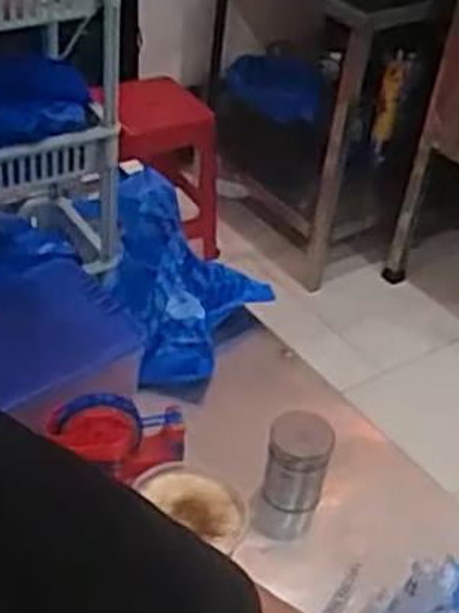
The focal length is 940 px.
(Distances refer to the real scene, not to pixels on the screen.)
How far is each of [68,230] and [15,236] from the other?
7.5 cm

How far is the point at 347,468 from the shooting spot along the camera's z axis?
1.075 metres

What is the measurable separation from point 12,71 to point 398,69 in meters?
1.698

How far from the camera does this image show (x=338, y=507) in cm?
103.3

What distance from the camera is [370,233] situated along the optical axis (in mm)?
2618

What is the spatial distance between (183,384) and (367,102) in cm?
165.3

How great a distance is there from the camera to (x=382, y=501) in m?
1.030

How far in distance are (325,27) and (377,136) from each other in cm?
33.2

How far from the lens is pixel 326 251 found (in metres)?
2.626

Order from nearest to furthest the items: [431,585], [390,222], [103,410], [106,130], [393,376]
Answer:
[431,585], [103,410], [106,130], [393,376], [390,222]

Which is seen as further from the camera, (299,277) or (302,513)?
(299,277)

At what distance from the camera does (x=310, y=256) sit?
2658 mm

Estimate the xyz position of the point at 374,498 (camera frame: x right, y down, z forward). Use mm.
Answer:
(161, 213, 1038)

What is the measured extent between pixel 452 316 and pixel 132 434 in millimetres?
1641

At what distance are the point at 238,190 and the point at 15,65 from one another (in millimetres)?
1758

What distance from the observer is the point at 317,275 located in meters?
2.641

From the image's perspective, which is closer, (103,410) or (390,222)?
(103,410)

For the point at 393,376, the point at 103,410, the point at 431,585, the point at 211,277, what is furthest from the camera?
the point at 393,376

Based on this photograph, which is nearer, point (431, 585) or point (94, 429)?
point (431, 585)

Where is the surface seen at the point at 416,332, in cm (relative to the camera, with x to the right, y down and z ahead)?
(47.8, 6.9, 243.0)

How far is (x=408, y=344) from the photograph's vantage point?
2.408m

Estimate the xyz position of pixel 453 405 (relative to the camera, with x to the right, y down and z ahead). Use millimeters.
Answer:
(538, 240, 2269)

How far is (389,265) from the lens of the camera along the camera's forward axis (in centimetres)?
255.8
